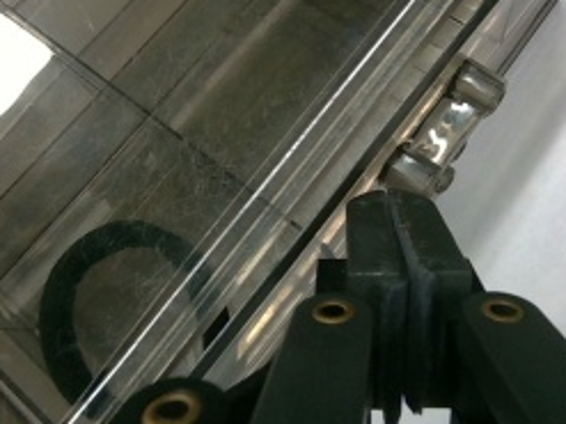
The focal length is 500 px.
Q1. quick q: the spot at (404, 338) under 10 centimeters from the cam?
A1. Yes.

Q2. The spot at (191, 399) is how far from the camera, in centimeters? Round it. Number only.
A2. 6

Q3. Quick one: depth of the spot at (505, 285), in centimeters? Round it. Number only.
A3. 17

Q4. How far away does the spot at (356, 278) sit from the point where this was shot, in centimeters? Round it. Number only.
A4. 8

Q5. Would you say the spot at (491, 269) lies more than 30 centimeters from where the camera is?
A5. No.

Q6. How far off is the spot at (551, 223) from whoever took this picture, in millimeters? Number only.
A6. 176

